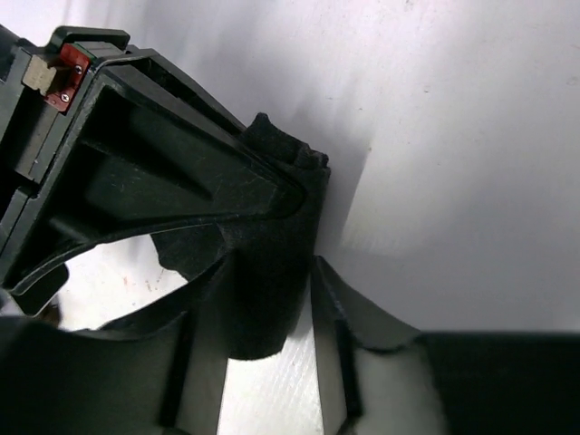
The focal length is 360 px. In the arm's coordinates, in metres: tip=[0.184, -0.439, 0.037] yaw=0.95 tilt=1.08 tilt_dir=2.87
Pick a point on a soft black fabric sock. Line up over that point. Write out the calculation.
Soft black fabric sock: pixel (275, 249)
Spot straight below the gripper: (274, 261)
Error right in the image ≈ 0.000 m
Error up in the image ≈ 0.005 m
Image right, in the arm's axes = (cos(yaw), sin(yaw)) = (cos(0.95), sin(0.95)) = (0.582, 0.813)
Image up, in the arm's axes = (-sin(yaw), cos(yaw)) = (-0.813, 0.582)
Move = error right × image right + error up × image up = 0.000 × (0.582, 0.813) + 0.005 × (-0.813, 0.582) = (-0.004, 0.003) m
Goal = tip + move = (0.184, -0.439) + (-0.004, 0.003) = (0.180, -0.436) m
Length of the move = √((-0.004)² + 0.003²) = 0.005 m
Already lined up (within 0.02 m)? 0.005 < 0.02, so yes
